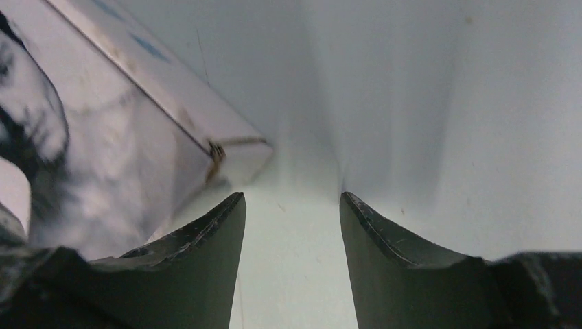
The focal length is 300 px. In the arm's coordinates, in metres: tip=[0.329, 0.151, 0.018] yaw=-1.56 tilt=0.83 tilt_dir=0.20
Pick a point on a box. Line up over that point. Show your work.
Box: pixel (122, 135)
Where the gripper would land: (295, 196)
Error right in the image ≈ -0.068 m
Error up in the image ≈ 0.032 m
Image right, in the arm's axes = (cos(yaw), sin(yaw)) = (cos(-1.56), sin(-1.56)) = (0.011, -1.000)
Image up, in the arm's axes = (-sin(yaw), cos(yaw)) = (1.000, 0.011)
Move = error right × image right + error up × image up = -0.068 × (0.011, -1.000) + 0.032 × (1.000, 0.011) = (0.031, 0.068) m
New position = tip + move = (0.329, 0.151) + (0.031, 0.068) = (0.360, 0.219) m
Length of the move = √(0.031² + 0.068²) = 0.075 m
Lined up before moving (within 0.02 m)? 0.075 ≥ 0.02, so no
